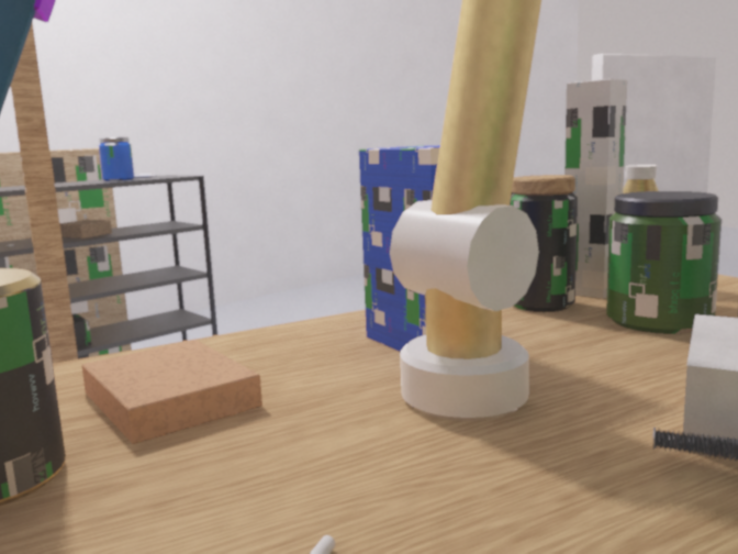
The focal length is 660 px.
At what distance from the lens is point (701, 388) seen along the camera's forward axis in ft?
1.16

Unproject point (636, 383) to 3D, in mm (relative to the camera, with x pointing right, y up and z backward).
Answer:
(183, -72, -460)

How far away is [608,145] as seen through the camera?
25.79 inches

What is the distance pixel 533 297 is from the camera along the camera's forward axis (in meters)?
0.64

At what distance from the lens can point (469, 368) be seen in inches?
15.78

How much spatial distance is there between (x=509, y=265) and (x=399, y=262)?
0.229 feet

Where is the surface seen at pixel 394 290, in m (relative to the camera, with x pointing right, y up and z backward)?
(0.021, -0.011, -0.536)

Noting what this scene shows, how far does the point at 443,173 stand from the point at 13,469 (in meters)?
0.29

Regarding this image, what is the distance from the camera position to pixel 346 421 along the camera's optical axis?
414 millimetres

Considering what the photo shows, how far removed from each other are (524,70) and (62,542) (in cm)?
35.2

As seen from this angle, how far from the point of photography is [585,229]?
0.69 metres

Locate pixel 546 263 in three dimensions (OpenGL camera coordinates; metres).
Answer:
(0.166, 0.013, -0.630)

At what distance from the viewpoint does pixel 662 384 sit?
457 millimetres

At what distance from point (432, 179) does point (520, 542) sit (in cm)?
26.4

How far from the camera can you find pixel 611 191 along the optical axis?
671 mm

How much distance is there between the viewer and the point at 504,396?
406 mm
